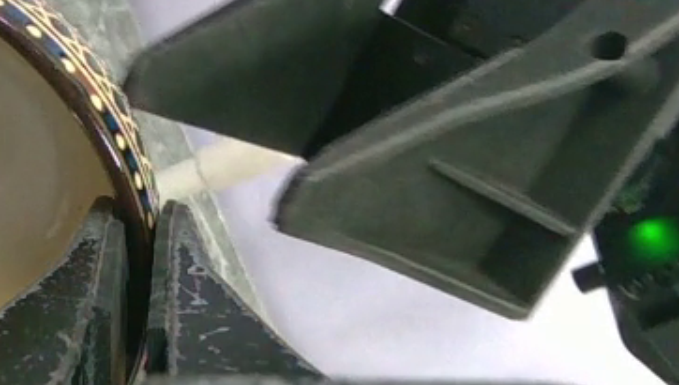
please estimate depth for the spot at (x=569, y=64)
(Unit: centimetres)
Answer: 18.0 cm
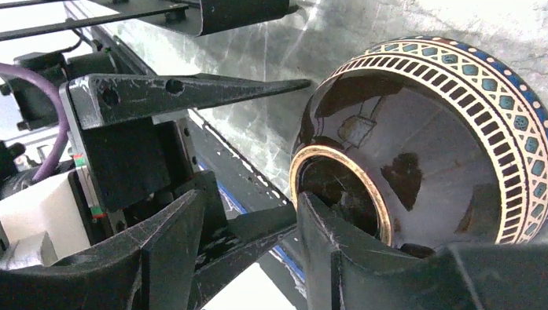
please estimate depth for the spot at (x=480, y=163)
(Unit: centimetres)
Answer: 11.5 cm
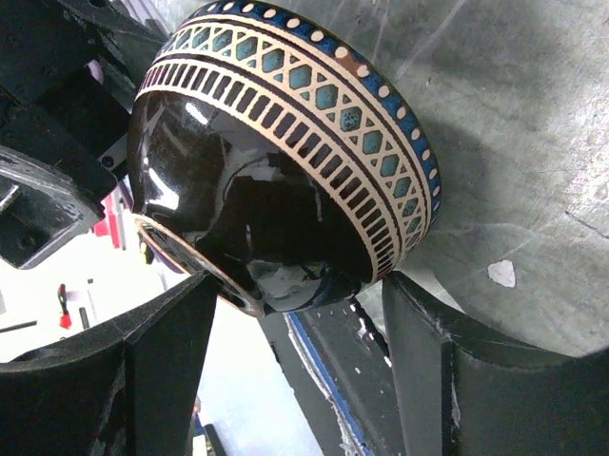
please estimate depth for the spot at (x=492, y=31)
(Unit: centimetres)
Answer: 11.8 cm
